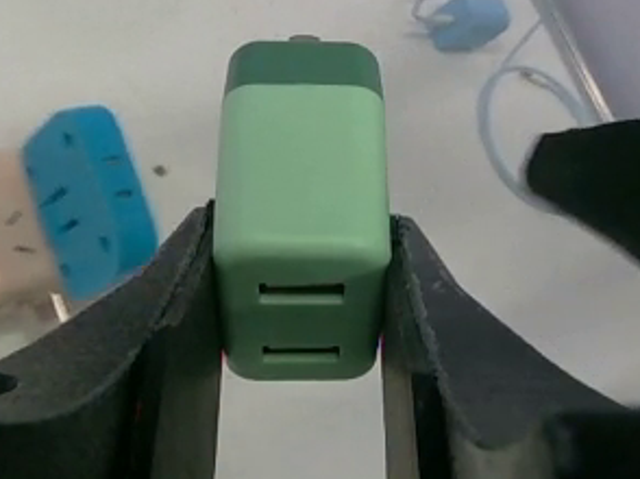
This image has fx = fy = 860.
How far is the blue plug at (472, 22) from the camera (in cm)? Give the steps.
True size ≈ 5.7 cm
Opposite edges: (427, 22), (508, 22)
Size in pixels = 508 − 427 = 81 px
Distance = focal length × true size / size in pixels = 860 × 5.7 / 81 = 60.5 cm
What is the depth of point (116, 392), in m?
0.074
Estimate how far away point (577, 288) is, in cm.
60.2
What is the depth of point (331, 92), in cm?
13.8
